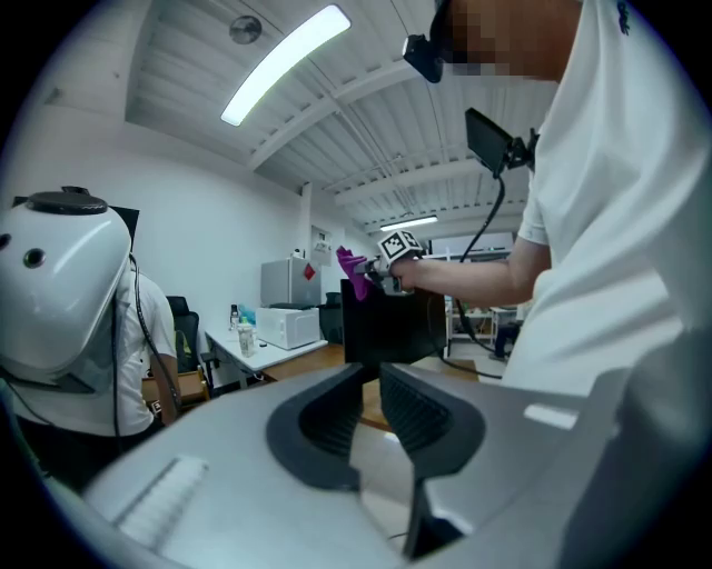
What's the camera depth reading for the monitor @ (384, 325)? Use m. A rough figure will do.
Roughly 0.6 meters.
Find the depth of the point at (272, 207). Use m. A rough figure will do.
Roughly 1.9 meters.
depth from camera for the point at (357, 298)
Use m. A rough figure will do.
Roughly 0.5 meters.
